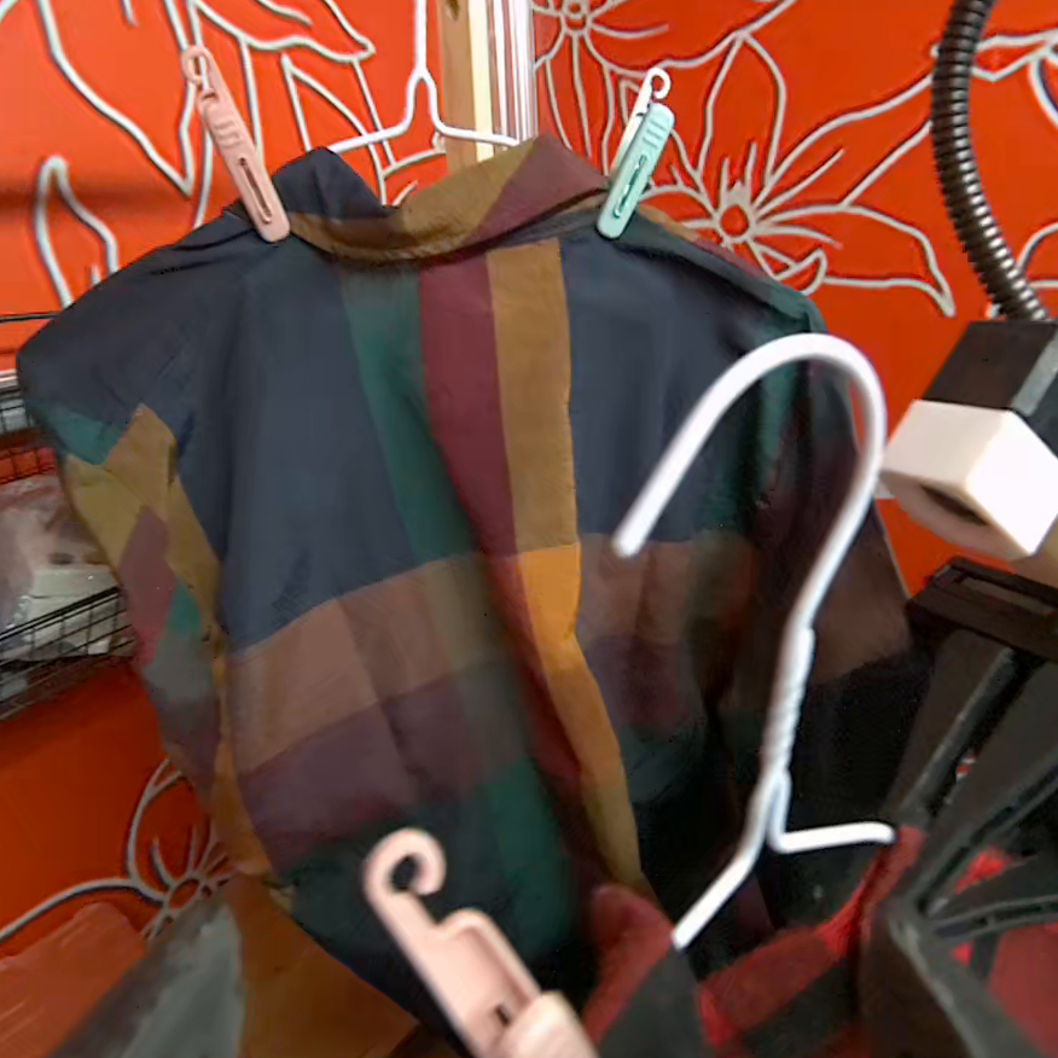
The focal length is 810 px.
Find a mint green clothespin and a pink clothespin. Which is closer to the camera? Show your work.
Mint green clothespin: pixel (643, 144), depth: about 37.6 cm
Pink clothespin: pixel (522, 1029), depth: about 14.1 cm
Compare the depths: 14.1 < 37.6
Closer: pink clothespin
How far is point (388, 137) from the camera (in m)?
0.703
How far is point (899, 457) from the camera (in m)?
0.196
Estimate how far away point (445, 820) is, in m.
0.400
